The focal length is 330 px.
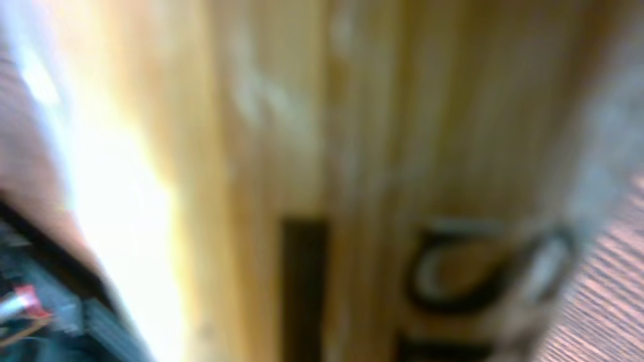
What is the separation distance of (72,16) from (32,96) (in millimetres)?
81

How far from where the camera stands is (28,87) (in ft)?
0.735

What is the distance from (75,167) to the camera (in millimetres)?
228

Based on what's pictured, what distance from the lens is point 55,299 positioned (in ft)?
1.009

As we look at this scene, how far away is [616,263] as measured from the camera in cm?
11.2

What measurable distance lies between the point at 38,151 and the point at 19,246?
0.110 m

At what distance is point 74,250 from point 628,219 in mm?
377

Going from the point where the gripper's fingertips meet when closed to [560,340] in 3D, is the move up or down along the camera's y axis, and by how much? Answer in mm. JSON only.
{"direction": "down", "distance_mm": 32}

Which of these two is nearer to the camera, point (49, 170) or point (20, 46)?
point (20, 46)

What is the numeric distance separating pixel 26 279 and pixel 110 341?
10.3 cm

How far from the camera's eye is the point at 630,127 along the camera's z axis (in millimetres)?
97

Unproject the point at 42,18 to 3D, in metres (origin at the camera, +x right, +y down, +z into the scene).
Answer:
(-0.165, -0.096, 0.193)

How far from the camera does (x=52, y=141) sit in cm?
23.2

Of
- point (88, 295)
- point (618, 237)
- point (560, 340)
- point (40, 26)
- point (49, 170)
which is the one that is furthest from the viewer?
point (88, 295)

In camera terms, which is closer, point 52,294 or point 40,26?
point 40,26

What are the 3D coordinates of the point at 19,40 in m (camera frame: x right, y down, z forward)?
(-0.190, -0.088, 0.206)

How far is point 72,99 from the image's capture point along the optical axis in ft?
0.672

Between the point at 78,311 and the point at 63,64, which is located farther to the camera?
the point at 78,311

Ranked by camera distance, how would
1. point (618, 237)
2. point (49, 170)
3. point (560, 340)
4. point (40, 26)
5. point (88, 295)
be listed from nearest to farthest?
1. point (618, 237)
2. point (560, 340)
3. point (40, 26)
4. point (49, 170)
5. point (88, 295)

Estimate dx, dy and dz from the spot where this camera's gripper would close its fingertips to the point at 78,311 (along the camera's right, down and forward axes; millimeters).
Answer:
(-221, 86, 203)

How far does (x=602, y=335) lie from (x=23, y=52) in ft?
1.121

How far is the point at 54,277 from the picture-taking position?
296 mm

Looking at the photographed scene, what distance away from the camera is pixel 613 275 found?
4.49 inches

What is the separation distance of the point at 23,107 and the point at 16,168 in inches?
3.44

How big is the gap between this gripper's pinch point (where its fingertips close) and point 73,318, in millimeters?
330

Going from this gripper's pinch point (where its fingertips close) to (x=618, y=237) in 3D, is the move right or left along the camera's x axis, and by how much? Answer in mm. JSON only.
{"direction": "right", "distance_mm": 101}

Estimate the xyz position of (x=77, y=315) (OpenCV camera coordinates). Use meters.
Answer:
(-0.225, 0.127, 0.302)
